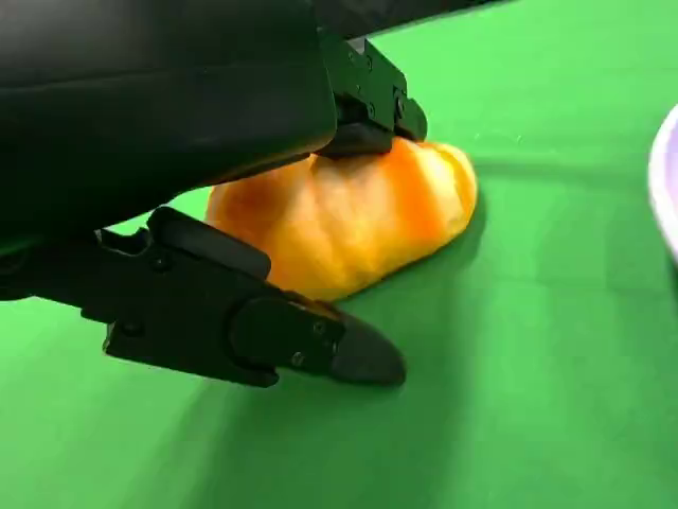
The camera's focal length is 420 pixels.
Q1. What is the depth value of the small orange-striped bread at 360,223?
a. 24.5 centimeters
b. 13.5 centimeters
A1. b.

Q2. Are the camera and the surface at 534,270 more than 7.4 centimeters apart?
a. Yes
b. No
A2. a.

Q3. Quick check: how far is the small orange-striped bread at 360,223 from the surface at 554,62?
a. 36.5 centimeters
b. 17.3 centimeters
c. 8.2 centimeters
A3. b.

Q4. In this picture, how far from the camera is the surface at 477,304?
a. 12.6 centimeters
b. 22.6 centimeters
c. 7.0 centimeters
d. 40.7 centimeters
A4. a.

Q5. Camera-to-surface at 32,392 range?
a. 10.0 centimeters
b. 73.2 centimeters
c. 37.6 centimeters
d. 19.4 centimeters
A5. d.

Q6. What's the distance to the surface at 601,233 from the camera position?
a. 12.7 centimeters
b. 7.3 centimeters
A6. a.

